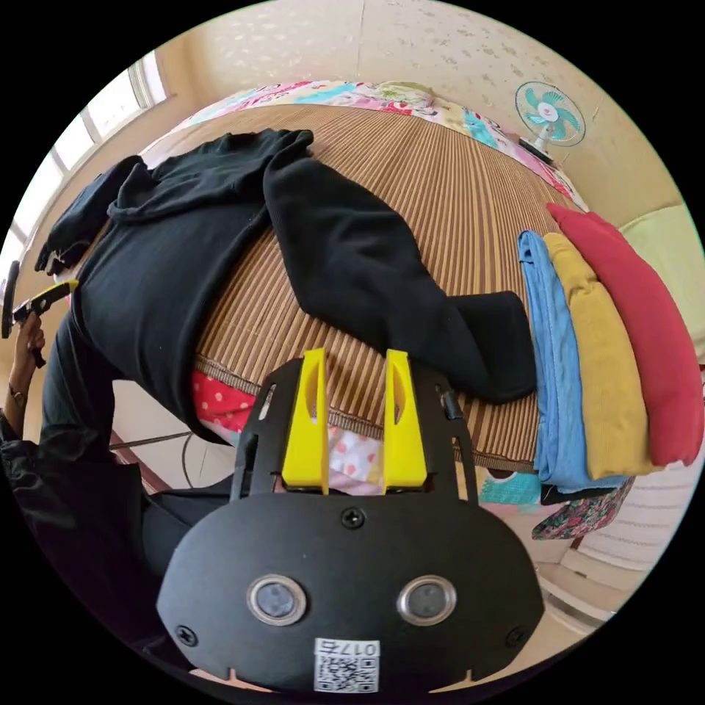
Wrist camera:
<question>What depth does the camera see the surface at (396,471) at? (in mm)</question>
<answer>62mm.</answer>
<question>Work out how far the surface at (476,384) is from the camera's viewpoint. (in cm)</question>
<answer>13.1cm.</answer>
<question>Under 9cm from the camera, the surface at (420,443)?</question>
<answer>Yes.</answer>
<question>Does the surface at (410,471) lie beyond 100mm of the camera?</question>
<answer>No.</answer>
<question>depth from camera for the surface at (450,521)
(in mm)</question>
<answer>42mm.</answer>
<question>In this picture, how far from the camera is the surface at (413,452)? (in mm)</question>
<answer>68mm.</answer>
